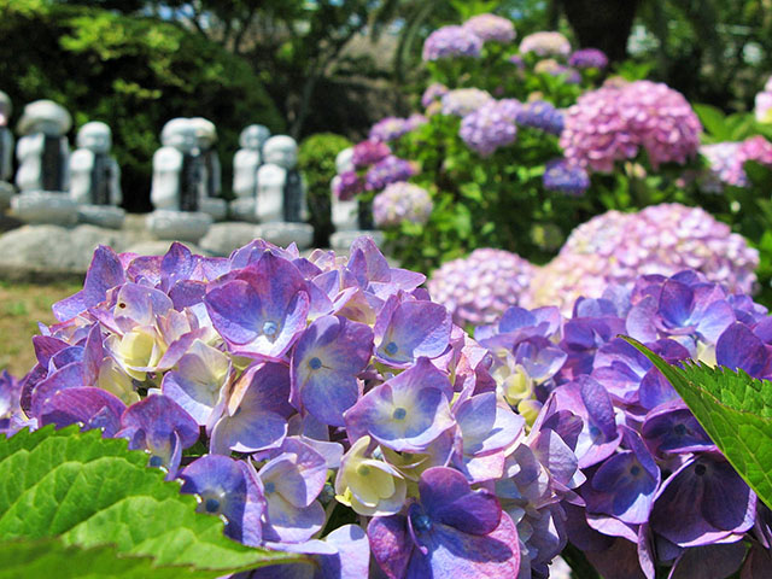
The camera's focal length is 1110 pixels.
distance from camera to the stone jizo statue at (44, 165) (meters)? I'd say 4.251 m.
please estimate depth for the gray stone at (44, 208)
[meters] The gray stone at (44, 208) sits about 4.210 m away.
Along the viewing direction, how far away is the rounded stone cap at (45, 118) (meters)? Somewhere near 4.215 m.
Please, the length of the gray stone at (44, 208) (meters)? I make the gray stone at (44, 208) about 0.250 m.
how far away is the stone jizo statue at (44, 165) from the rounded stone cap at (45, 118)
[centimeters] Around 18.0 cm, point to point.
